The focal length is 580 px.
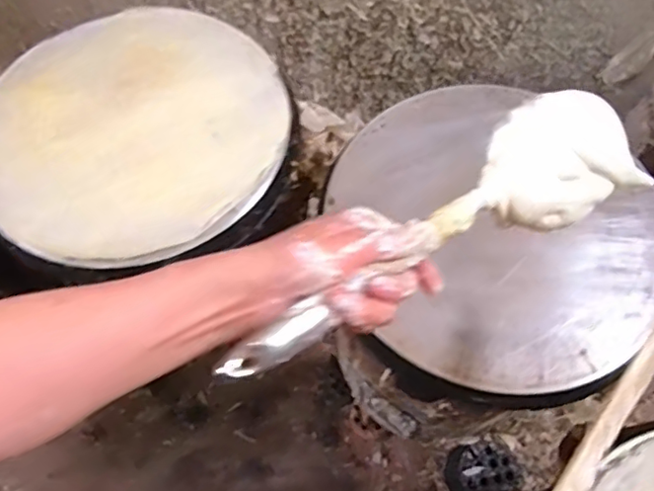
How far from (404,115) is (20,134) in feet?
1.570

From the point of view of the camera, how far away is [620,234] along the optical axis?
0.651m

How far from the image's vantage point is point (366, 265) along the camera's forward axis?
356 mm

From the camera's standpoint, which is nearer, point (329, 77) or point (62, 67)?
point (62, 67)

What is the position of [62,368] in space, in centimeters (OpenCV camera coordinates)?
(-14.9, 6.9, 33.0)

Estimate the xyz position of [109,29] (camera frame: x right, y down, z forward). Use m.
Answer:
(-0.300, -0.299, 0.809)

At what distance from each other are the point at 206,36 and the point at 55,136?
0.241 m

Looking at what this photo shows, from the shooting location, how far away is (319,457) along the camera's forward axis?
4.313ft

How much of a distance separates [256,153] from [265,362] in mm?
413

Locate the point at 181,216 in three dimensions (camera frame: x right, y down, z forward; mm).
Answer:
(-167, -33, 666)

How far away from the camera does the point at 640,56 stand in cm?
83.2

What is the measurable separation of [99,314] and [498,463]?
30.39 inches

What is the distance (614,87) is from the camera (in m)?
1.035

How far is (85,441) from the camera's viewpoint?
1.348 m

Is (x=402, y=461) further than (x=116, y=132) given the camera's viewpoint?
Yes

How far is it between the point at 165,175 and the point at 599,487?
0.567 metres

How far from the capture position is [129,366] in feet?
1.133

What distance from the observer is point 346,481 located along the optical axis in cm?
130.9

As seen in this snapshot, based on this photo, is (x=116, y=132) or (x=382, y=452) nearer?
(x=116, y=132)

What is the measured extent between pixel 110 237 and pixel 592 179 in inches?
19.40

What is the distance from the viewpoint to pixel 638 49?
0.827 meters

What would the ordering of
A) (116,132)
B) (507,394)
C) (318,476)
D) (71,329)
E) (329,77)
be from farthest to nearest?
1. (318,476)
2. (329,77)
3. (116,132)
4. (507,394)
5. (71,329)

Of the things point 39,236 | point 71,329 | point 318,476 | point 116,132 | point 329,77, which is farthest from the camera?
point 318,476
